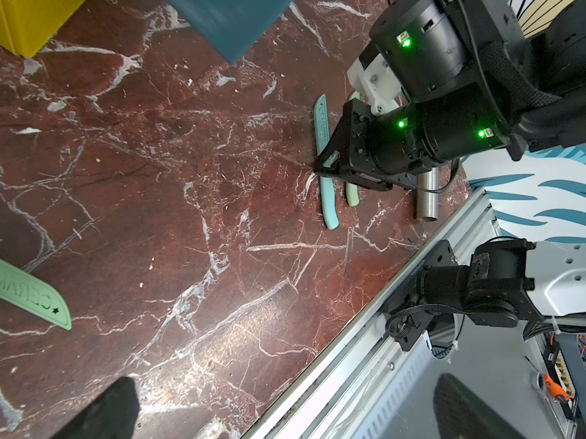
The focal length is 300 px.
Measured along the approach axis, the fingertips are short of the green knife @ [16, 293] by 9.9 centimeters.
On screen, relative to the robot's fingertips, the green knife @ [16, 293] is higher.
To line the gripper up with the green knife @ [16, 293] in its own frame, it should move 18.3 centimeters left and 4.9 centimeters down.
